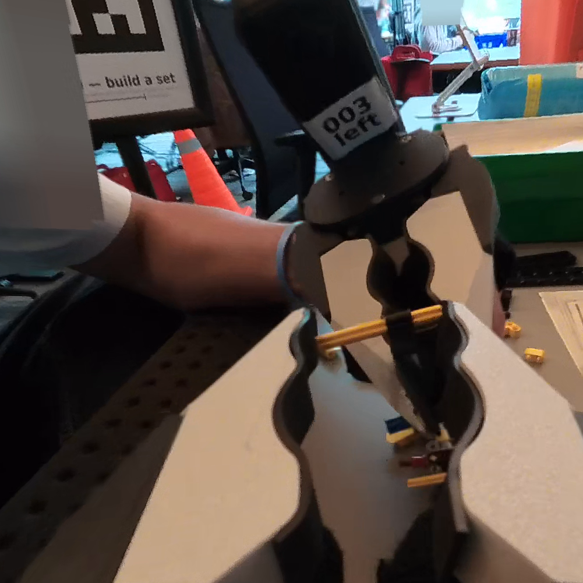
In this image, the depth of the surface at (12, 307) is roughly 2341 mm.
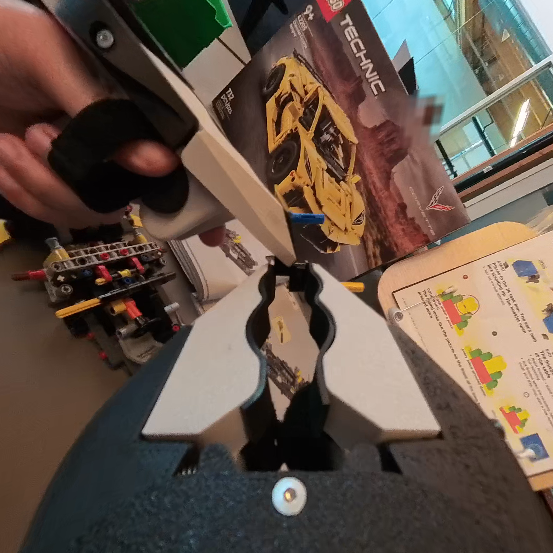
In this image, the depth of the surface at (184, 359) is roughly 82 mm.
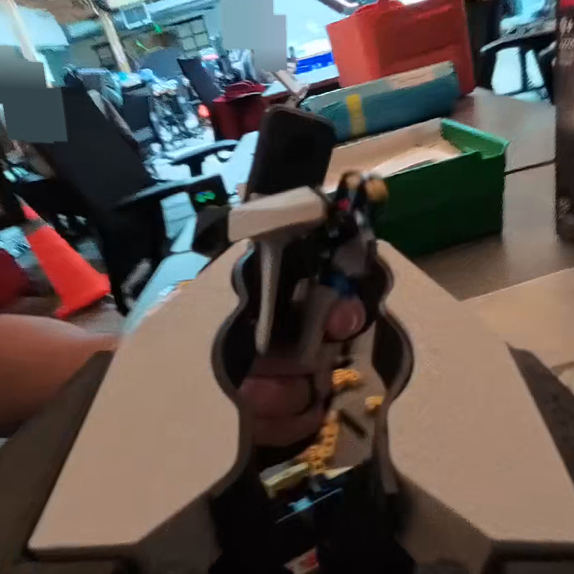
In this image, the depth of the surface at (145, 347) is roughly 96 mm.
